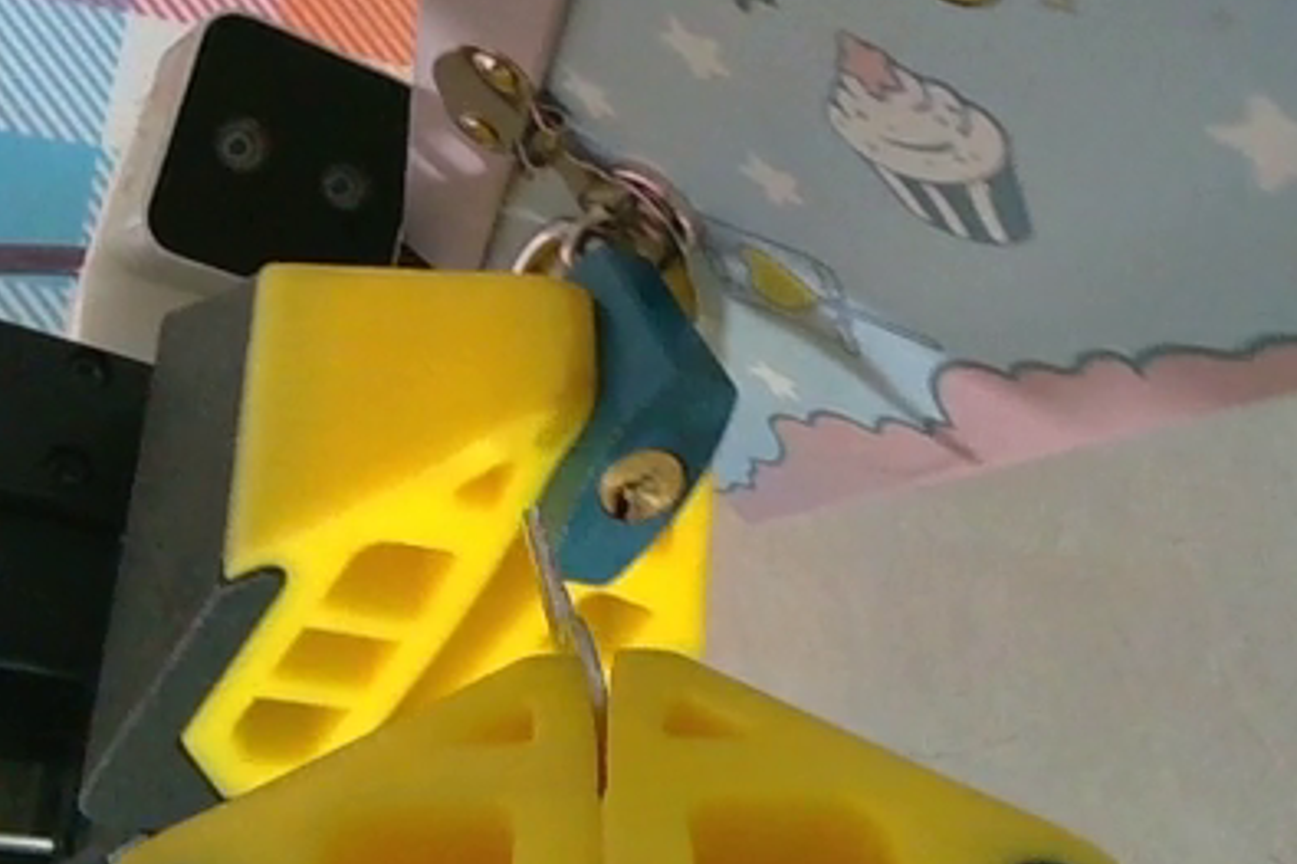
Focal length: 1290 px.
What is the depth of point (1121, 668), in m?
0.222
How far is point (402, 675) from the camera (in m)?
0.131
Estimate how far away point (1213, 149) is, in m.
0.072
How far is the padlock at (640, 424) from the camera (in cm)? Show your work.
Physical size ≈ 2.9 cm
Endpoints: (622, 571), (659, 272)
Size in pixels = sqrt((659 - 622)^2 + (571 - 272)^2) = 301 px
Distance from the camera = focal length * physical size / size in pixels = 1290 * 2.9 / 301 = 12.4 cm
